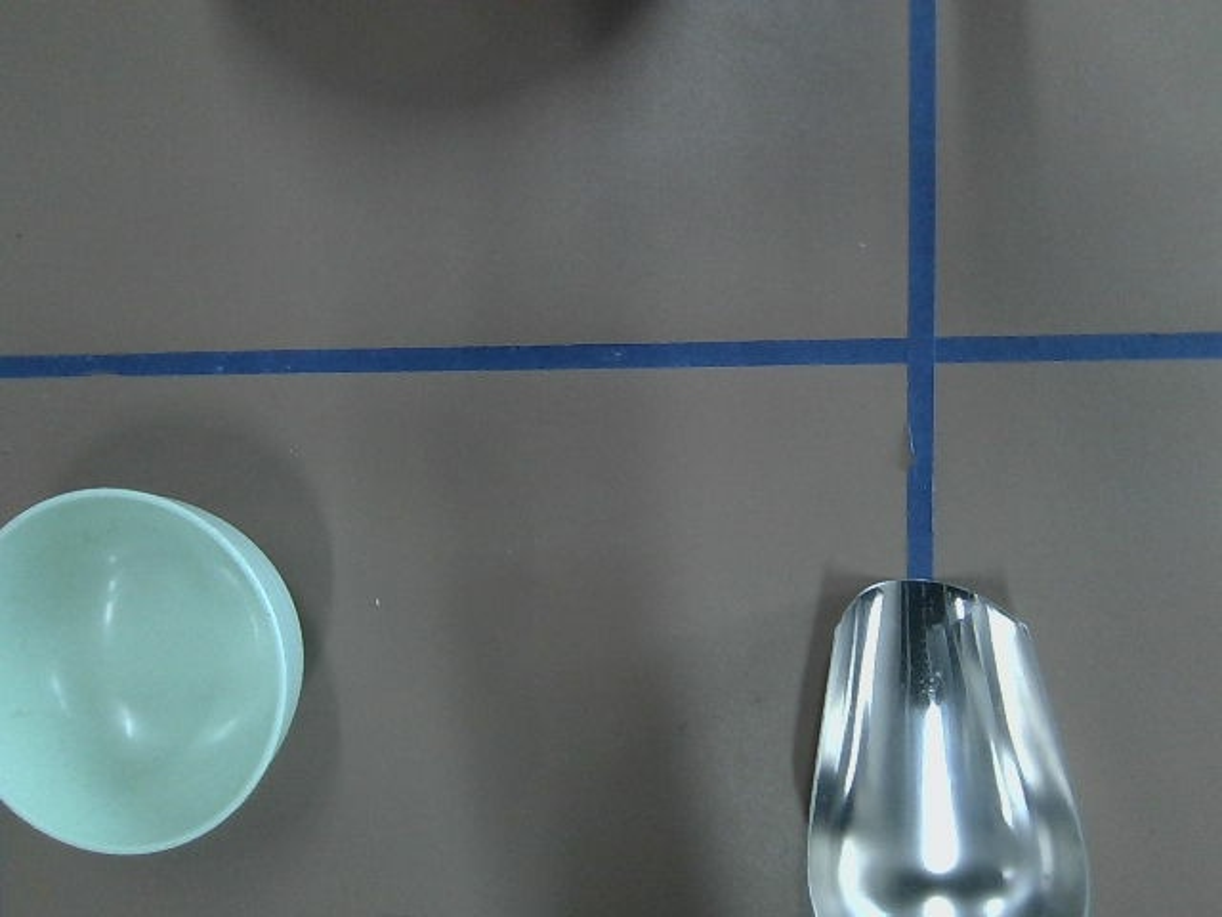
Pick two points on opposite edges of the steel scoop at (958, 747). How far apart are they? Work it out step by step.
True size ≈ 9.0 cm
Opposite edges: (818, 747), (1062, 747)
Size in the image = 1062 − 818 = 244 px
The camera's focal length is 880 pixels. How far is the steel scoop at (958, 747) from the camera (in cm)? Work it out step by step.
Distance from the camera = focal length × true size ÷ size in the image = 880 × 9.0 ÷ 244 = 32.5 cm
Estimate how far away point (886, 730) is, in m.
0.330
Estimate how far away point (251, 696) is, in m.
0.372
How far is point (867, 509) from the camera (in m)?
0.348
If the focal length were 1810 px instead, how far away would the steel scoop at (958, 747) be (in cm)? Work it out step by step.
Distance from the camera = focal length × true size ÷ size in the image = 1810 × 9.0 ÷ 244 = 66.8 cm
